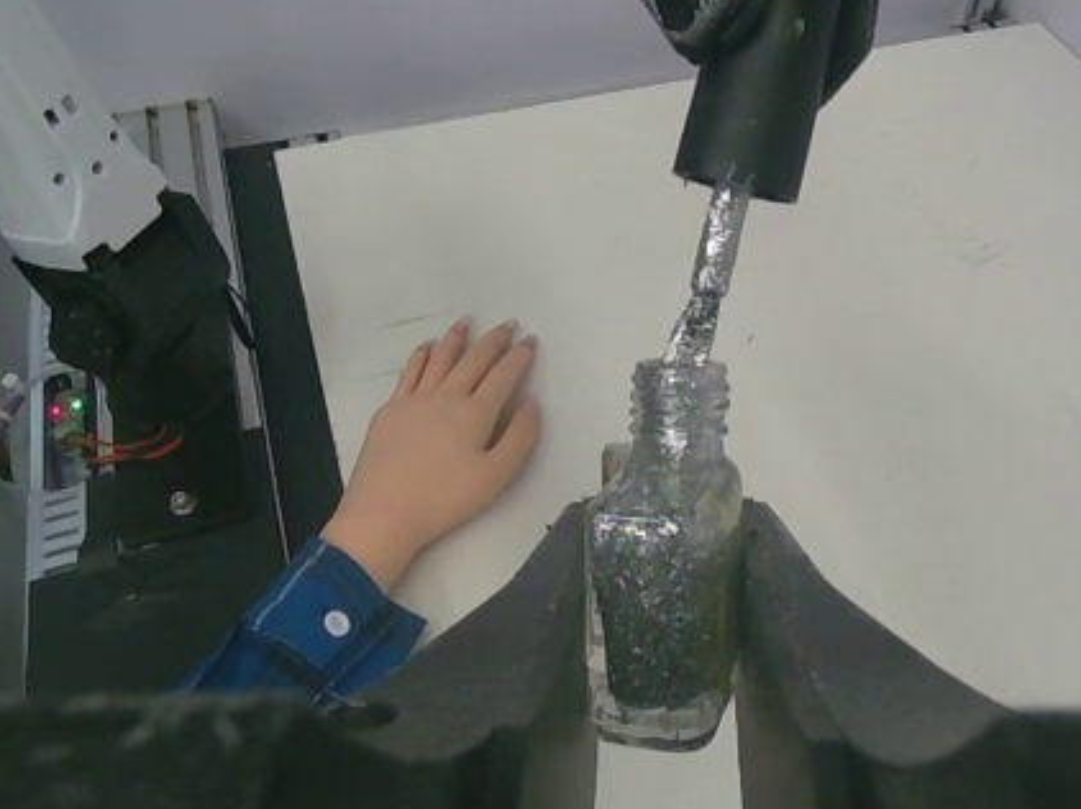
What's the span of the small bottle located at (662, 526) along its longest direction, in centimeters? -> 4.6cm
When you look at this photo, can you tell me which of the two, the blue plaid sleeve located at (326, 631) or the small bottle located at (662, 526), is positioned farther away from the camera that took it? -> the blue plaid sleeve
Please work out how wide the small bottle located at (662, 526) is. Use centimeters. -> 1.8cm
